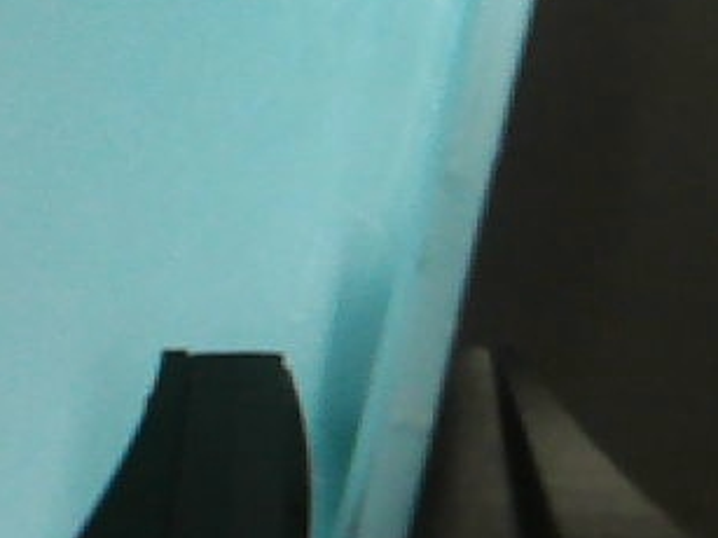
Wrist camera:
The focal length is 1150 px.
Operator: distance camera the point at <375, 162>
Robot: Its depth is about 7.5 inches.
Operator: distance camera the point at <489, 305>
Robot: Its depth is about 19.1 inches.
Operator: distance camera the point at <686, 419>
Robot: Its depth is about 17.8 inches.
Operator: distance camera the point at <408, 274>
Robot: Its depth is about 5.0 inches.
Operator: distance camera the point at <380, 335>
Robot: Its depth is about 7.3 inches.
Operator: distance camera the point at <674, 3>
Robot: Its depth is about 21.3 inches.
